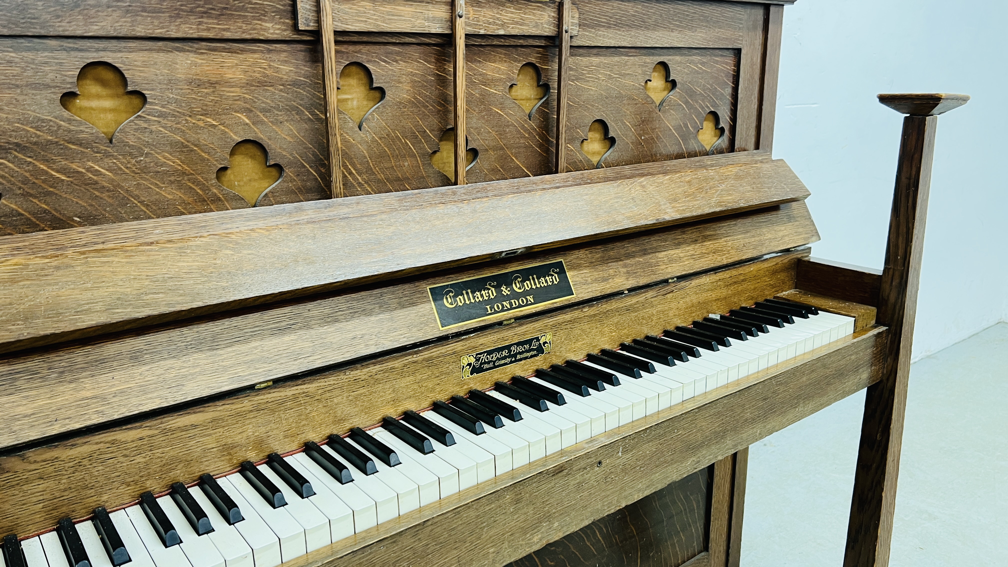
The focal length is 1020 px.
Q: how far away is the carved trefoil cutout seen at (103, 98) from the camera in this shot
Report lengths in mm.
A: Close to 988 mm.
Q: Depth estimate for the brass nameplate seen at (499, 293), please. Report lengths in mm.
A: Its depth is about 1172 mm.
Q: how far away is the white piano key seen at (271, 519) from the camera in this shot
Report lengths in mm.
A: Estimated at 911 mm.
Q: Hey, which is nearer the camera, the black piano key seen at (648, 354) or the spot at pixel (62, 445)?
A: The spot at pixel (62, 445) sits closer.
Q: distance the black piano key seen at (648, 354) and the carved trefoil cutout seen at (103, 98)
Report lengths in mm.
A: It comes to 674 mm.
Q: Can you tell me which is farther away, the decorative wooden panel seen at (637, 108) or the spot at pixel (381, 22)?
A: That's the decorative wooden panel seen at (637, 108).
